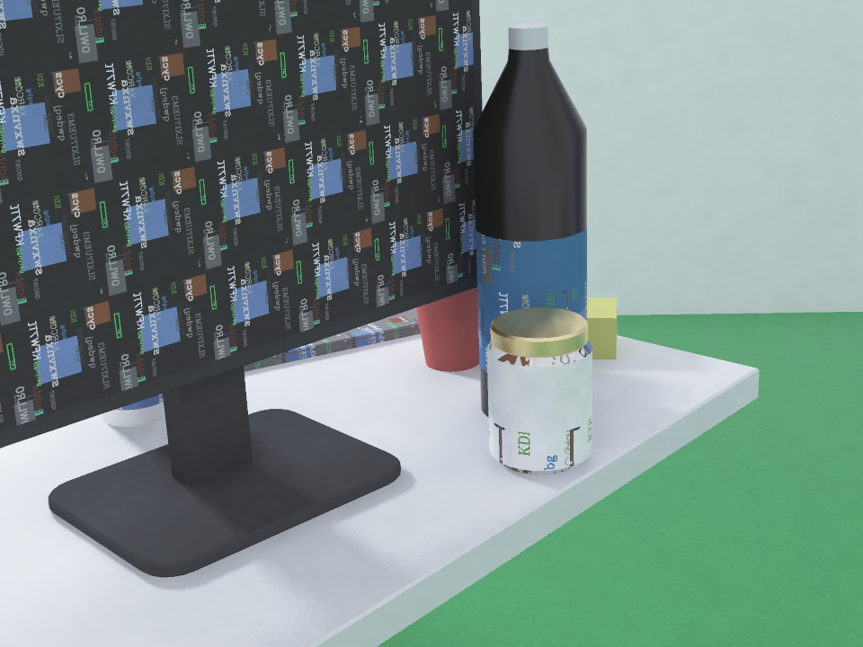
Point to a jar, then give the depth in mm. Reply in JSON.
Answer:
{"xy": [539, 390], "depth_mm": 941}

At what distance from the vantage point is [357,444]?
1010mm

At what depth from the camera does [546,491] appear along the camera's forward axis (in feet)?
3.100

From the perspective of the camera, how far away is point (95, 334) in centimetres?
85.8

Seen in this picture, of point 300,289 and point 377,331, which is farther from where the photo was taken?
point 377,331

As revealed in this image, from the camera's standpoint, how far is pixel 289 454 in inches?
39.28

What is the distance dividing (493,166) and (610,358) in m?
0.269

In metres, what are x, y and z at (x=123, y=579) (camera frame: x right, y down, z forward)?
(-0.200, 0.166, 0.851)

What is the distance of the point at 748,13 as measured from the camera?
368.6cm

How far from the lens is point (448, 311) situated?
114.4 centimetres

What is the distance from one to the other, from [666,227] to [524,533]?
3090 mm

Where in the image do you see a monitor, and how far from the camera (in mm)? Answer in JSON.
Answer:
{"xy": [220, 238], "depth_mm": 909}

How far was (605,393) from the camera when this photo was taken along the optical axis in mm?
1111

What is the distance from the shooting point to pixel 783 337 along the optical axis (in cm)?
377.7

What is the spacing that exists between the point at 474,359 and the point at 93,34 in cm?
48.9

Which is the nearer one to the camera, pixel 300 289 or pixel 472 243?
pixel 300 289

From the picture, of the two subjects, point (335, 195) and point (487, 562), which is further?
point (335, 195)

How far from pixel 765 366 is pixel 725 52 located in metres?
0.903

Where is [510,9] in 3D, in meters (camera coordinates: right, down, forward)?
(0.224, -0.894, 3.728)
